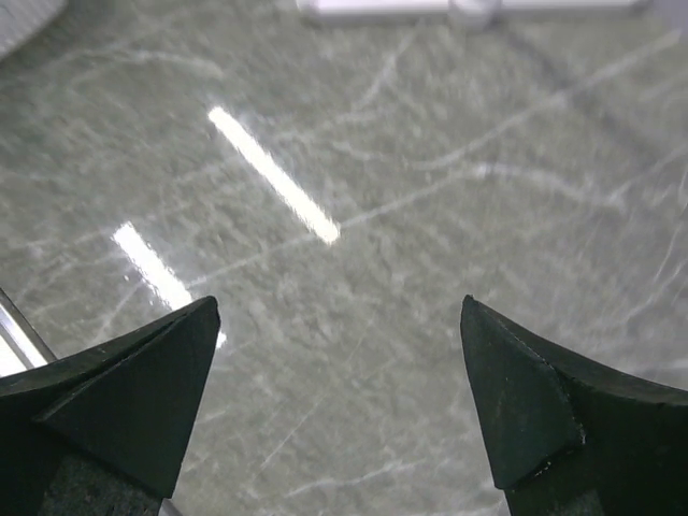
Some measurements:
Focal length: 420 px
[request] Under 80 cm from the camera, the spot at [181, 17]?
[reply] yes
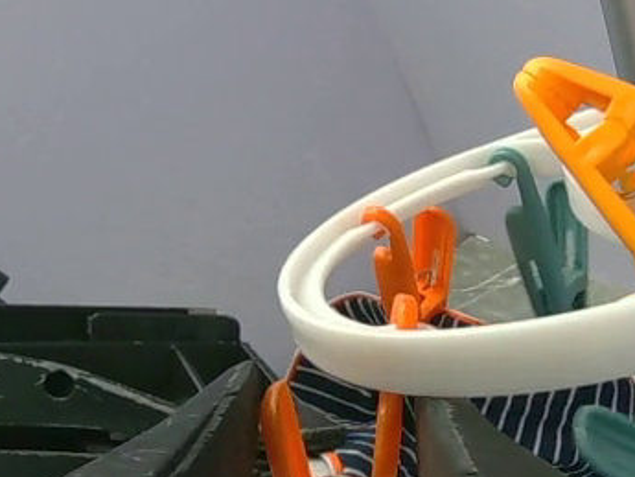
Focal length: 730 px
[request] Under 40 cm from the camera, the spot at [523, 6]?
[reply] no
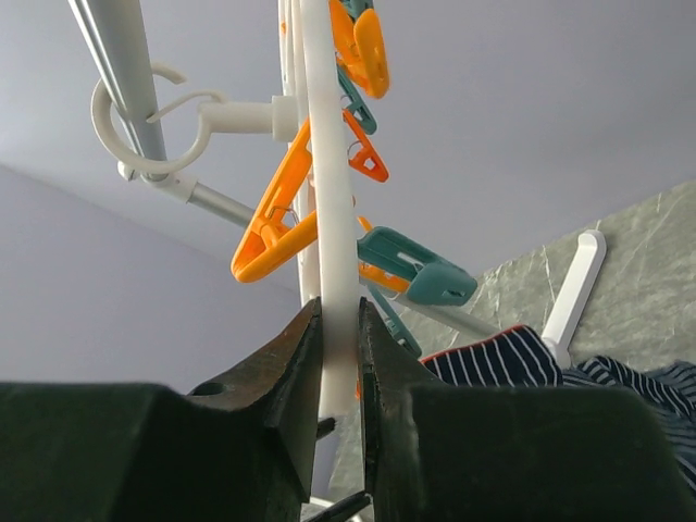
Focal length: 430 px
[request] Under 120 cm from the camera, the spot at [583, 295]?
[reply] yes
